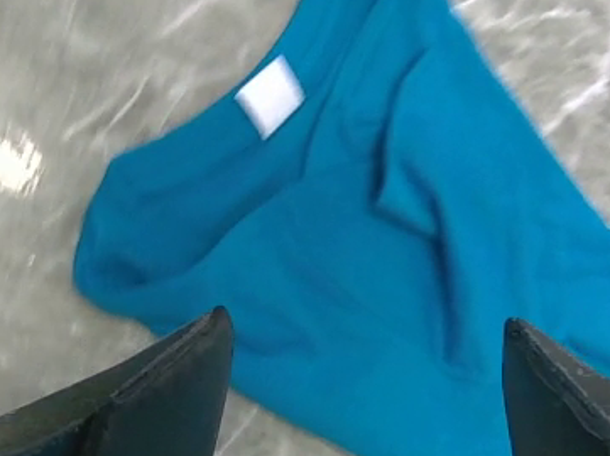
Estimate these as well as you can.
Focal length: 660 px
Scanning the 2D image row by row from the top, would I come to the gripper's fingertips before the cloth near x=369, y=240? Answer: no
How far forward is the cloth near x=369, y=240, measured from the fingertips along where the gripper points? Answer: 4.8 in
